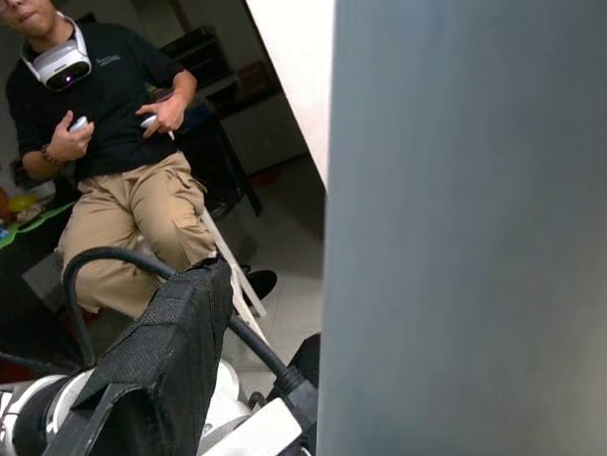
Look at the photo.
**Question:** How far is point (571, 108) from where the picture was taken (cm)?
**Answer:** 6.0

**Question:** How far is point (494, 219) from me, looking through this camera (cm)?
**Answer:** 6.3

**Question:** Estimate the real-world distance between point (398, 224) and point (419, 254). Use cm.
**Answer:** 0.6

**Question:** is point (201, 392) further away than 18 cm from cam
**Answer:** No

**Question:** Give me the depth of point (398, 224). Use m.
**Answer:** 0.058

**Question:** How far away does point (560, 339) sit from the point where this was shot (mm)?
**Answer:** 63

